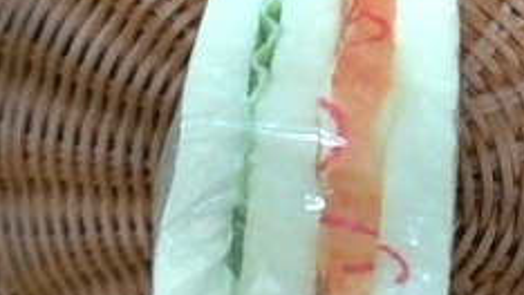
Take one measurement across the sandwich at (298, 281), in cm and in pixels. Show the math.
Physical size ≈ 4.9 cm
Opposite edges: (152, 272), (447, 292)
Size in the image = √((447 - 152)² + (292 - 272)²) = 296 px
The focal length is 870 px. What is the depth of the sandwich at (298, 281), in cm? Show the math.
Depth = focal length × physical size / size in the image = 870 × 4.9 / 296 = 14.4 cm
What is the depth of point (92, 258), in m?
0.24
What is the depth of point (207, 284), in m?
0.14
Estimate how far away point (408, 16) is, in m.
0.16
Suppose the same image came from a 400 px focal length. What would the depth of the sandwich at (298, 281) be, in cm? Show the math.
Depth = focal length × physical size / size in the image = 400 × 4.9 / 296 = 6.6 cm
